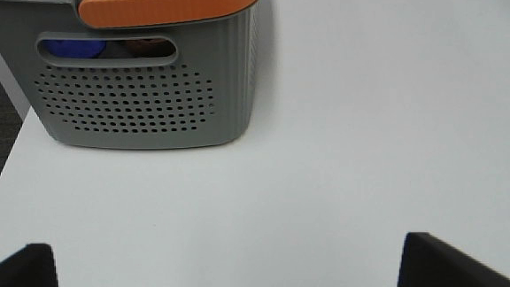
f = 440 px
Question: From the tips of the fingers, how far forward along the approach axis is the blue cloth near (x=72, y=47)? (in inches) Number only.
Answer: 15.4

Question: Which vertical way does the arm shift, in its camera's picture, to aim straight at the blue cloth near (x=72, y=47)?
Answer: up

Question: Along the line the hand is pointing, how far ahead of the fingertips does the grey basket near (x=146, y=93) lie? (in inches) Number only.
Answer: 12.1

Question: How much lateral travel brings the tool tip in line with the grey basket near (x=146, y=93)? (in inches) Number only. Positive means right.
Answer: -2.8

Question: In image terms, is the blue cloth near (x=72, y=47) left of the end effector? Write 1 for yes and 0 for no.
Answer: 1

